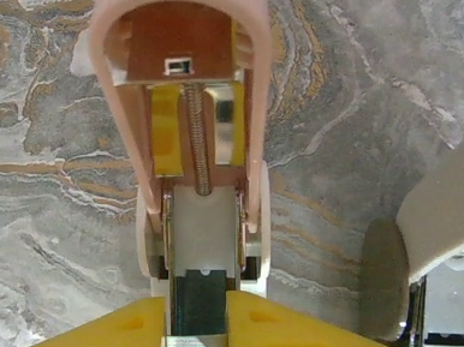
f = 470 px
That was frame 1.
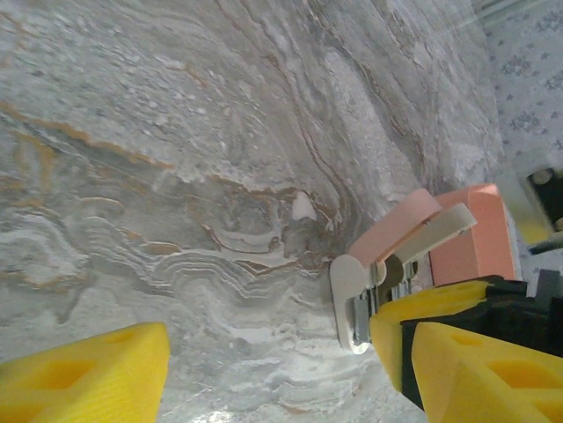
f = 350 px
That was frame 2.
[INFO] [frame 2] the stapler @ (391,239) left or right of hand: Right.
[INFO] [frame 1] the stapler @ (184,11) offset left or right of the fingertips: Left 0.2 cm.
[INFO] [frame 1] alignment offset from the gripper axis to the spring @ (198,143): Right 0.0 cm and up 3.7 cm.
